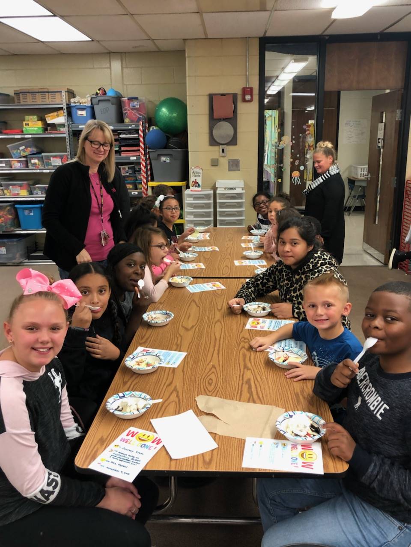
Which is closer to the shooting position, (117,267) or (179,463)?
(179,463)

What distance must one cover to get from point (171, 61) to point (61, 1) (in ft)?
7.55

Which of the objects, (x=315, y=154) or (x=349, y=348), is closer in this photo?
(x=349, y=348)

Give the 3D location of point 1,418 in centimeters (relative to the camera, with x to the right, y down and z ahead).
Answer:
(-50, 36, 111)

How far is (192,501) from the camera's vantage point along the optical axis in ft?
6.37

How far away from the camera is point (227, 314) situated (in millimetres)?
2219

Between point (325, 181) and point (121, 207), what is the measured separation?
186cm

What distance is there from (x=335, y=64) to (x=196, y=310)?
4.18 m

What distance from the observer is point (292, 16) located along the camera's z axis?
4250mm

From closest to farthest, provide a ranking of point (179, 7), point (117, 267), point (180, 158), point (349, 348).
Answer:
1. point (349, 348)
2. point (117, 267)
3. point (179, 7)
4. point (180, 158)

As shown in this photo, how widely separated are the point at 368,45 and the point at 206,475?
17.6ft

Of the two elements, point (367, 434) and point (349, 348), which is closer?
point (367, 434)

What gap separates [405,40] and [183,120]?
2.69 metres

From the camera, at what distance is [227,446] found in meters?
1.22

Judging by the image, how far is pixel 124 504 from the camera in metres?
1.30

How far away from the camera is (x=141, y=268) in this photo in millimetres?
2264

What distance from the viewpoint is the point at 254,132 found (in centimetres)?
536

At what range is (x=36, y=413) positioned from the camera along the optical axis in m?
1.22

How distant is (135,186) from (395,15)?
3492 mm

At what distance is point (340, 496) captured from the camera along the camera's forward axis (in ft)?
4.25

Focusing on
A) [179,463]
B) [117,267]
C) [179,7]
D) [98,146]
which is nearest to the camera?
[179,463]

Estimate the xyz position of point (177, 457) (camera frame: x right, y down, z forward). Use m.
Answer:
(-0.07, 0.48, 1.18)

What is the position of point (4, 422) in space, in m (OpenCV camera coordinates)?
(-0.50, 0.37, 1.11)
